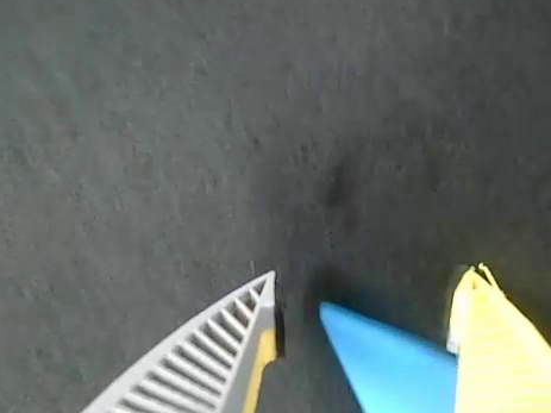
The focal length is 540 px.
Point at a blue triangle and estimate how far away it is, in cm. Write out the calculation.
Pixel: (400, 380)
Edges: (350, 385), (436, 346)
Size in pixels = √((436 − 350)² + (385 − 346)²) = 94 px
Real size ≈ 2.0 cm
Depth = focal length × real size / size in pixels = 540 × 2.0 / 94 = 11.5 cm
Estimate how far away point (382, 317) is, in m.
0.120
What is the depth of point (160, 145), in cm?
12.8
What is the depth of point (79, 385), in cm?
13.6
